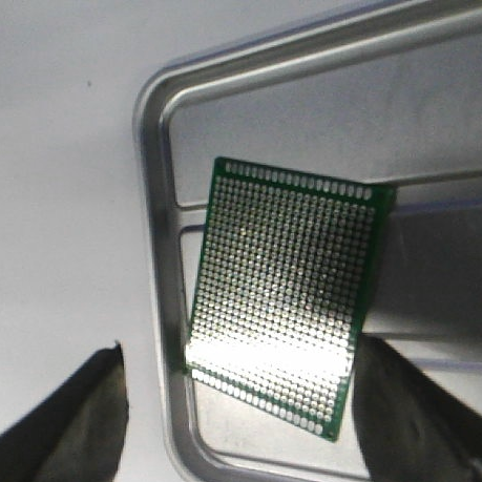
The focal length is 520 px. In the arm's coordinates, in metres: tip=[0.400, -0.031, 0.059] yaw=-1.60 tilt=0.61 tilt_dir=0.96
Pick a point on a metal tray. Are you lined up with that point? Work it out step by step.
Metal tray: at (434, 99)
Spot straight below the gripper: (323, 336)
Gap right in the image ≈ 0.033 m
Gap up in the image ≈ 0.068 m
Image right, in the arm's axes = (cos(yaw), sin(yaw)) = (cos(-1.60), sin(-1.60)) = (-0.029, -1.000)
Image up, in the arm's axes = (-sin(yaw), cos(yaw)) = (1.000, -0.029)
Move = gap right · image right + gap up · image up = 0.033 · (-0.029, -1.000) + 0.068 · (1.000, -0.029) = (0.067, -0.035) m
Target = tip + move = (0.400, -0.031) + (0.067, -0.035) = (0.467, -0.066) m
Length of the move = √(0.067² + (-0.035)²) = 0.076 m
Lined up (within 0.02 m)? 0.076 ≥ 0.02, so no
